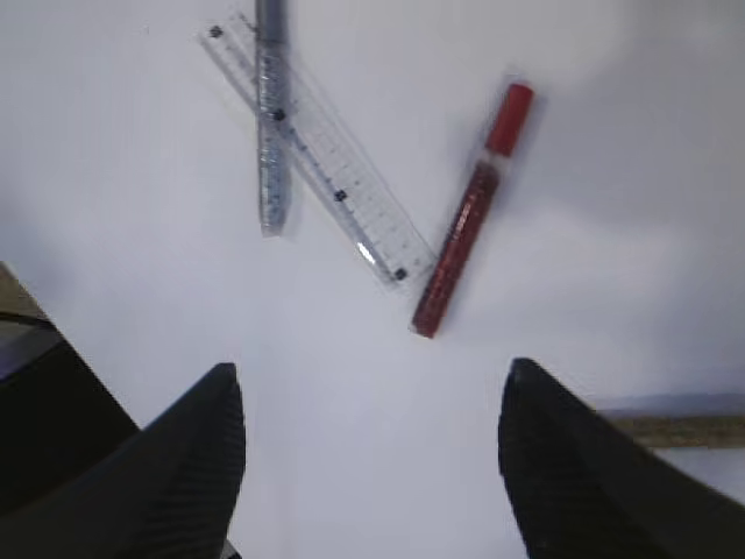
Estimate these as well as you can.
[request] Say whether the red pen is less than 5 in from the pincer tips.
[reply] No.
